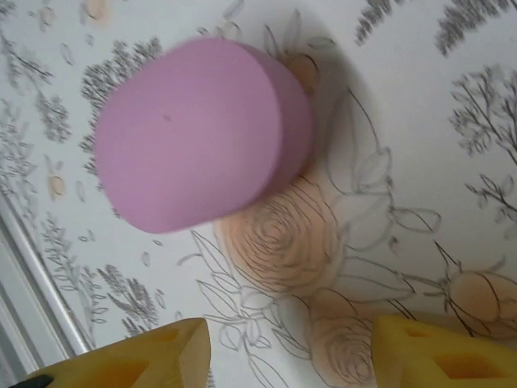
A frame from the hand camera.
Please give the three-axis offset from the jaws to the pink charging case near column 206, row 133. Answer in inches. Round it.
left: 1, up: 2, forward: 0
